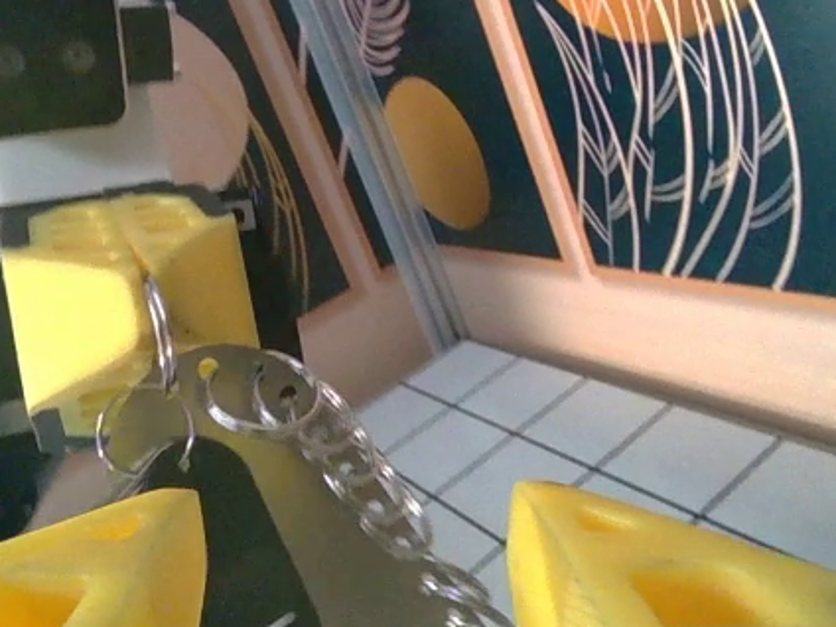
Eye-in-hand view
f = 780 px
To line the hand up with the black key at <237, 557>, how far left or right, and how far up or down? Reply in plain English.
=> Adjust 2 centimeters left and 5 centimeters down.
find the forward offset of the black key at <237, 557> from the fingertips along the gripper's pointing direction
Reply in plain English.
=> About 4 centimeters, forward only.
